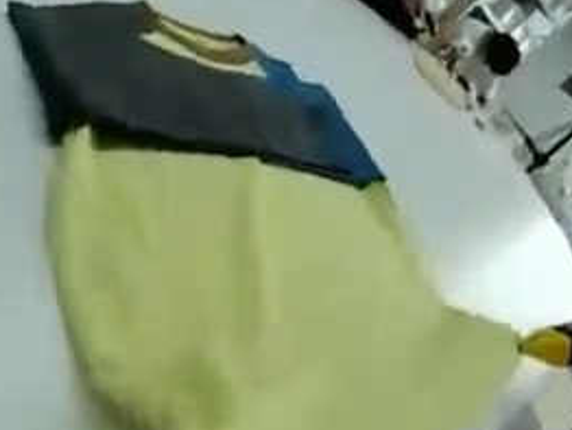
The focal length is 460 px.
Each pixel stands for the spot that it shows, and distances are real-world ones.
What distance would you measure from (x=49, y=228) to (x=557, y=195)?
3542mm

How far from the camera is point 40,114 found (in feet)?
0.80

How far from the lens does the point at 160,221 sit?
25.3cm

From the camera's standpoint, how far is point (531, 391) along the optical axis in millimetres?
520

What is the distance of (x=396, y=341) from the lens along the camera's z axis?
1.104 ft

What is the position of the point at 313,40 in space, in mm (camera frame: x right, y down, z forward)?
(51, -279, 705)

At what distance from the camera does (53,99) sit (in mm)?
255

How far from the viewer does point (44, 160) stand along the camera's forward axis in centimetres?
22.5

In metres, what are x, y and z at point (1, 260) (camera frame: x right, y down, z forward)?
(-0.125, 0.017, 0.176)

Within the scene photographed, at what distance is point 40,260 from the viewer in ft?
0.62

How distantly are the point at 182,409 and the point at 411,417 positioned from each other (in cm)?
16.4

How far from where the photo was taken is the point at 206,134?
32.2 cm

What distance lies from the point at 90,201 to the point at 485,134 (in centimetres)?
154.8

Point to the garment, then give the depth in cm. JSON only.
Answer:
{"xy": [252, 311], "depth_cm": 26.1}

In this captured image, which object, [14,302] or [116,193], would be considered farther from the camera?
[116,193]

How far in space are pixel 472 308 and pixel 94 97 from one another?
44.5 cm

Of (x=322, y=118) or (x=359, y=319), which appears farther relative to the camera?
(x=322, y=118)

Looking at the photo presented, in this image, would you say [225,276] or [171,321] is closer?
[171,321]
